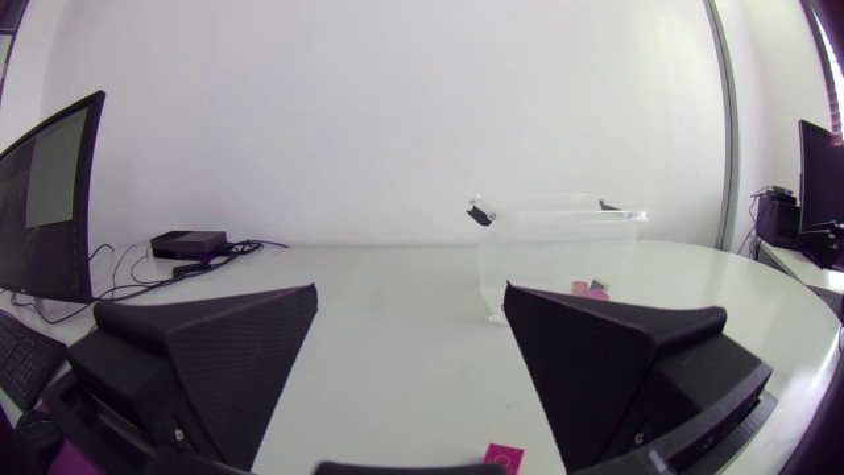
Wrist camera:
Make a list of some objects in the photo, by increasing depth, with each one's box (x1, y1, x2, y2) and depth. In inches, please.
1. small pink block: [481, 443, 524, 475]; 7.0 in
2. clear plastic bin: [476, 194, 648, 323]; 15.6 in

